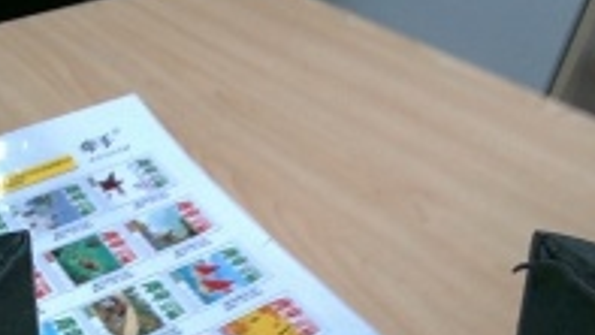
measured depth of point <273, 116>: 39.2 centimetres.
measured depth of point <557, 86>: 152.7 centimetres.
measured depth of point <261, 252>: 26.3 centimetres.
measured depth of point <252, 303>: 24.0 centimetres.
